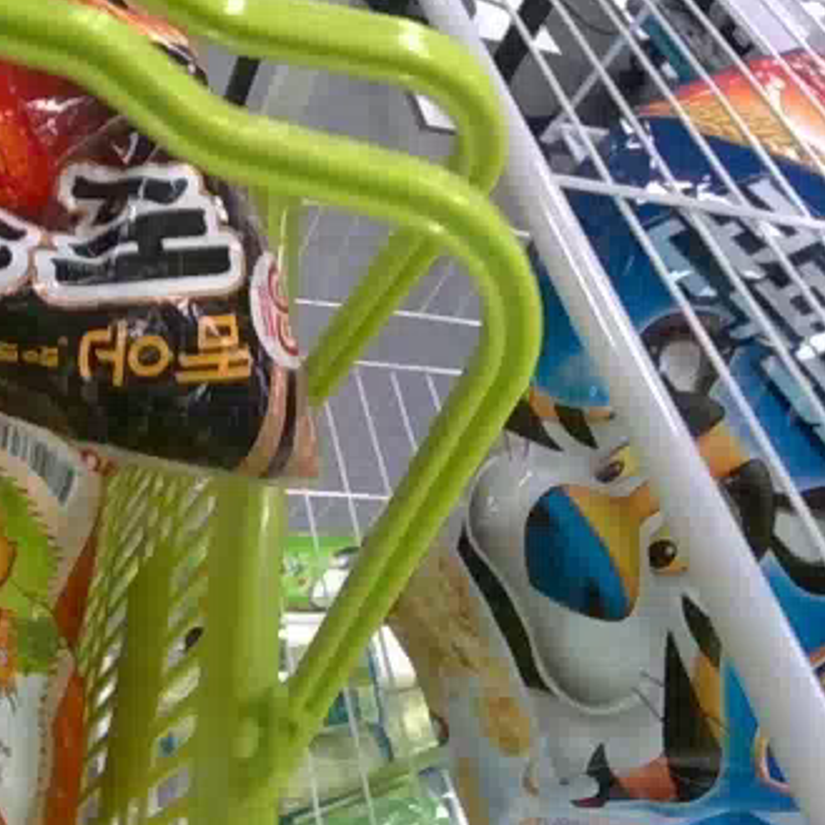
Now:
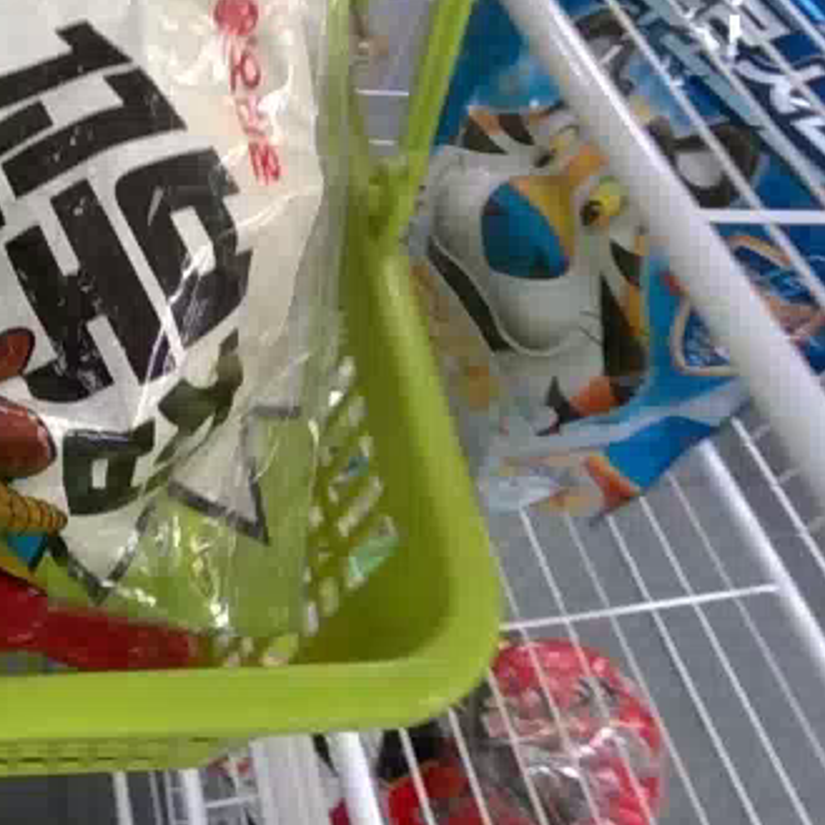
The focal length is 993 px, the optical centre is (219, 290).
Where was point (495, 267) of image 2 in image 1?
[537, 586]
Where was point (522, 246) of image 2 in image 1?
[573, 571]
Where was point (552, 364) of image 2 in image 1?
[599, 726]
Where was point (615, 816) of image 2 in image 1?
out of view
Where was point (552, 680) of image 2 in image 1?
out of view
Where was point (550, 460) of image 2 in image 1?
out of view
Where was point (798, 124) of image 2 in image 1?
out of view
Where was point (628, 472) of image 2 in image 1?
out of view
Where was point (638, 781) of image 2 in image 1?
out of view
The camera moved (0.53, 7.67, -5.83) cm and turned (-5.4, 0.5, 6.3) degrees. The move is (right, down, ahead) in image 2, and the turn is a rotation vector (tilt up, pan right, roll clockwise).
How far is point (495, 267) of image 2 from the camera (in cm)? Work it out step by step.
In image 1: (537, 586)
Lens distortion: small
Corrected for the turn = (537, 586) rotated by (5.4, -0.5, -6.3) degrees = (546, 451)
Shift in y = 451 - 267 = 184 px
Pixels from centre = 451 - 290 = 161 px
Depth = (focal length * move down - pixels from centre * move ahead) / shift = (993 * 7.67 - 161 * (-5.83)) / 184 = (7616.31 - (-938.63)) / 184 = 8554.94 / 184 = 46.5 cm
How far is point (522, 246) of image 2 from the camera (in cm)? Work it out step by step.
In image 1: (573, 571)
Lens distortion: small
Corrected for the turn = (573, 571) rotated by (5.4, -0.5, -6.3) degrees = (579, 433)
Shift in y = 433 - 246 = 187 px
Pixels from centre = 433 - 290 = 143 px
Depth = (focal length * move down - pixels from centre * move ahead) / shift = (993 * 7.67 - 143 * (-5.83)) / 187 = (7616.31 - (-833.69)) / 187 = 8450 / 187 = 45.2 cm
